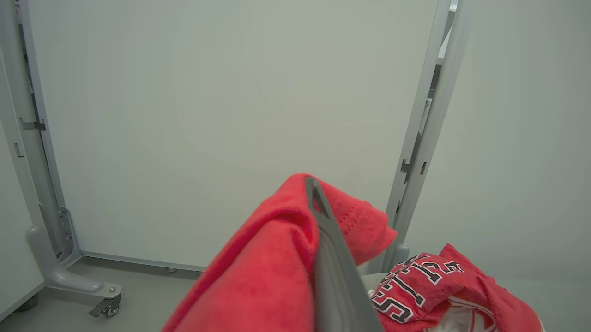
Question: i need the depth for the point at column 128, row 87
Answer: The point at column 128, row 87 sits about 0.549 m away.

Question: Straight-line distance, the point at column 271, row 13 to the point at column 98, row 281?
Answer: Around 0.839 m.

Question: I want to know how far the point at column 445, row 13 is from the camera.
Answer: It's about 0.491 m away.

